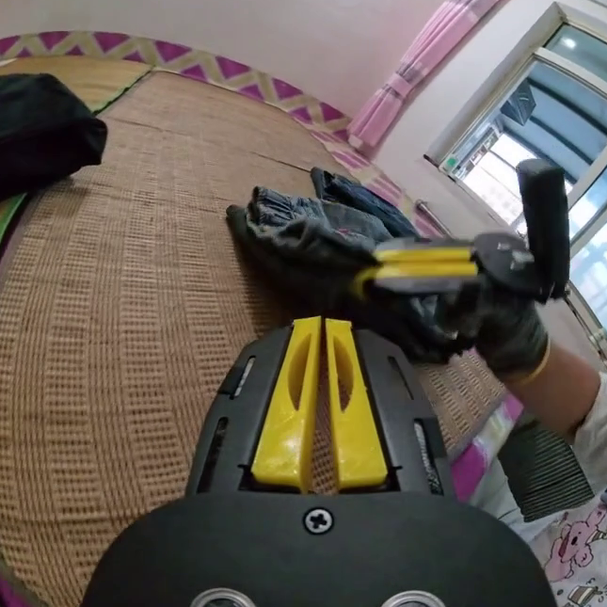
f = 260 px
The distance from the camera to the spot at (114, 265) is 25.7 cm.
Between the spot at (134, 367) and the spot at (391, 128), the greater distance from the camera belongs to the spot at (391, 128).
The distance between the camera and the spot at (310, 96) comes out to 160.0 cm.
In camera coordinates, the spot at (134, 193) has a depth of 34.5 cm.
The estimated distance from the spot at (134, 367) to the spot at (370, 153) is 211.8 cm.
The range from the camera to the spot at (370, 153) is 182.3 cm.
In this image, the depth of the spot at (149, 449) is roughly 16.8 cm.
